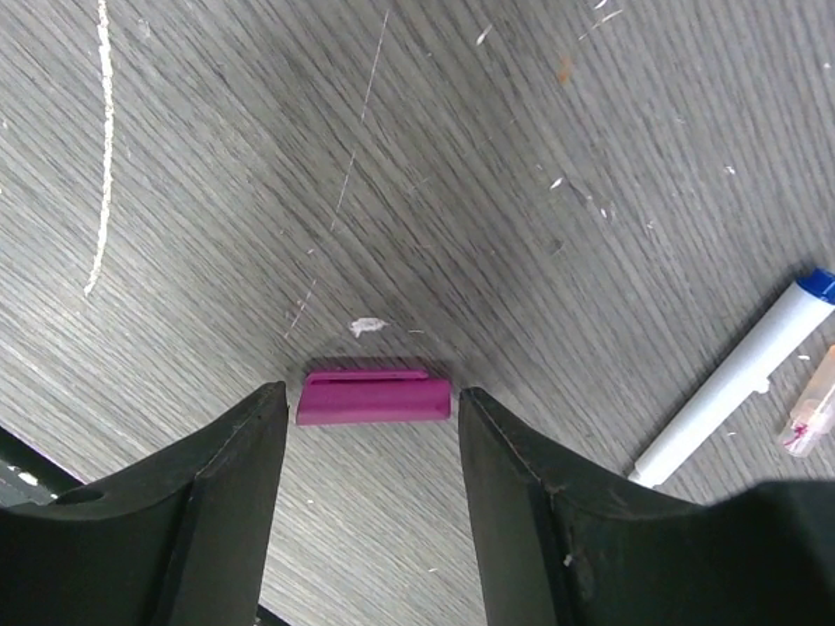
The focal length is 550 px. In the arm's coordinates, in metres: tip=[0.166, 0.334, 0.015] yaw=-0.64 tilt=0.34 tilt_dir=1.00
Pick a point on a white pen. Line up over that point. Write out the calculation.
White pen: pixel (804, 304)
Where the gripper would land: (371, 394)
Error right in the picture: about 0.102 m
Error up in the picture: about 0.031 m
Picture right, in the arm's axes = (cos(yaw), sin(yaw)) = (cos(-0.64), sin(-0.64)) = (0.802, -0.597)
Picture up, in the arm's axes = (-sin(yaw), cos(yaw)) = (0.597, 0.802)
Move = error right * picture right + error up * picture up = 0.102 * (0.802, -0.597) + 0.031 * (0.597, 0.802) = (0.100, -0.036) m
Target = tip + move = (0.166, 0.334) + (0.100, -0.036) = (0.266, 0.298) m
Distance to move = sqrt(0.100^2 + (-0.036)^2) = 0.106 m
Lined up before the move (within 0.02 m)? 0.106 >= 0.02, so no
